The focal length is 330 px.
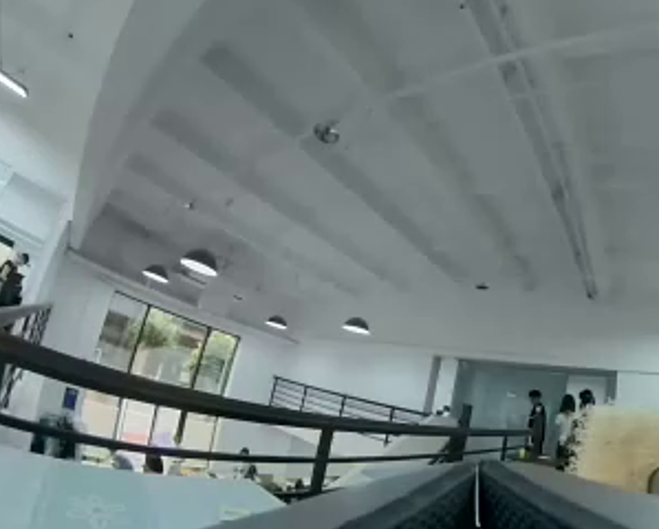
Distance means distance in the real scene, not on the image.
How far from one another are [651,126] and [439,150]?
200.7 cm

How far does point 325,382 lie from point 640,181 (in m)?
6.157

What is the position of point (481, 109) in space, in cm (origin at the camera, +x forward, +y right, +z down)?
(257.0, 119.8, -139.5)

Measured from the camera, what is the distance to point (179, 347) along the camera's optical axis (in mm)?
6984

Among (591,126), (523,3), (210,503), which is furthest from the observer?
(591,126)

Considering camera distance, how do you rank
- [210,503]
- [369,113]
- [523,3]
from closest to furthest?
[210,503] < [523,3] < [369,113]

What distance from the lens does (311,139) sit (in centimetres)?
390.2

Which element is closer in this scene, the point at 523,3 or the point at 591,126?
the point at 523,3

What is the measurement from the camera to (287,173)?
4612mm

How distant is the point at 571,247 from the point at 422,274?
3.091 meters

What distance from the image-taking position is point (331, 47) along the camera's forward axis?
2.529 meters

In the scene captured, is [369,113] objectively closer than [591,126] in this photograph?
No

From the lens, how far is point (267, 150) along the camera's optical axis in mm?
4323

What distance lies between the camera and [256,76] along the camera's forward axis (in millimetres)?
3380

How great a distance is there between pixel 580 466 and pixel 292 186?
16.218 feet

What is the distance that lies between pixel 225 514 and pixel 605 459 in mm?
1014

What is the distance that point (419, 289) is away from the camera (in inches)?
257.03

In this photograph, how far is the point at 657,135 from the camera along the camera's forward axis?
1.670 metres

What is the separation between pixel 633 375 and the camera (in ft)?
10.812

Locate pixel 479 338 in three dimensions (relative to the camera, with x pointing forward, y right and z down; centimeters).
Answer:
(534.5, 256.6, 130.4)

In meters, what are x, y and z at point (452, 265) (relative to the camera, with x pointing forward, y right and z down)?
(5.577, 2.111, -0.011)

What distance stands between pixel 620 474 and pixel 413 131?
10.901ft

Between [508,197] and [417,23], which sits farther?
[508,197]
